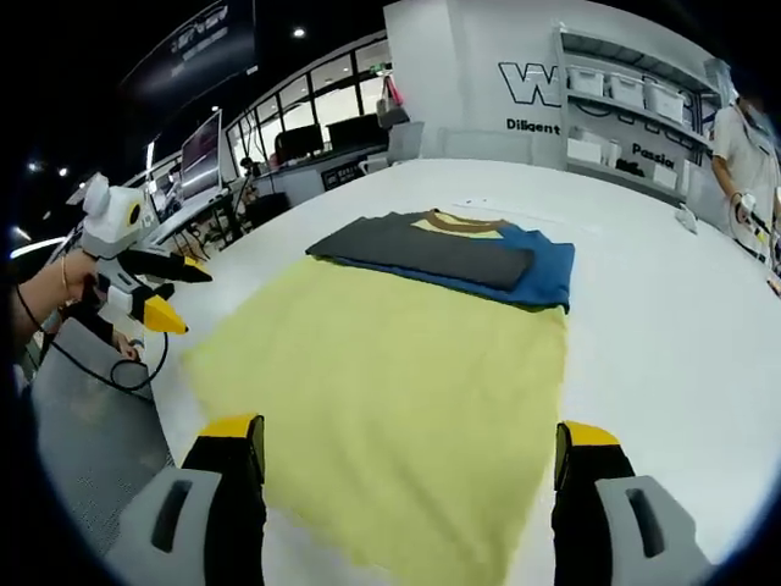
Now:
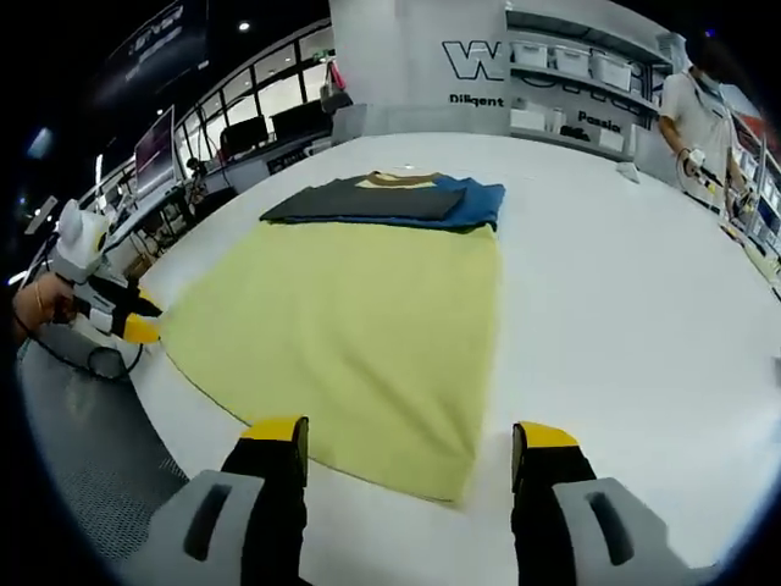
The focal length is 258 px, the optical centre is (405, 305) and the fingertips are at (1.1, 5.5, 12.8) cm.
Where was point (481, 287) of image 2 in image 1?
[545, 392]
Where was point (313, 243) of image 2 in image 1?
[359, 293]
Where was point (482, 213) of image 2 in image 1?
[553, 286]
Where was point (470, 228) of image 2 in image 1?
[539, 308]
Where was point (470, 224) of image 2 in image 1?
[541, 302]
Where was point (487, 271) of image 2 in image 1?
[554, 369]
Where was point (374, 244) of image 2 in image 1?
[427, 309]
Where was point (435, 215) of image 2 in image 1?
[501, 283]
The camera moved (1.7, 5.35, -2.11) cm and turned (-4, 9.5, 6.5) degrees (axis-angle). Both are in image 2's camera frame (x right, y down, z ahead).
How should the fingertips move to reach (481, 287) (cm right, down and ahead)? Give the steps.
In image 1: (545, 392)
Lens distortion: too large to triangulate
Estimated depth ≈ 19.6 cm
Right of the camera ≈ 6.0 cm
Down from the camera ≈ -1.4 cm
From the fingertips = (right, down, depth) - fingertips = (6.0, -1.4, 19.6) - (1.1, 5.5, 12.8) = (4.9, -6.9, 6.8) cm
Is that point where the fingertips would close? no
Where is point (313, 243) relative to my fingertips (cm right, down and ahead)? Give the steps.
In image 1: (359, 293)
Lens distortion: too large to triangulate
Estimated depth ≈ 27.7 cm
Right of the camera ≈ -10.6 cm
Down from the camera ≈ -7.2 cm
From the fingertips = (right, down, depth) - fingertips = (-10.6, -7.2, 27.7) - (1.1, 5.5, 12.8) = (-11.7, -12.7, 14.9) cm
Is that point where the fingertips would close? no
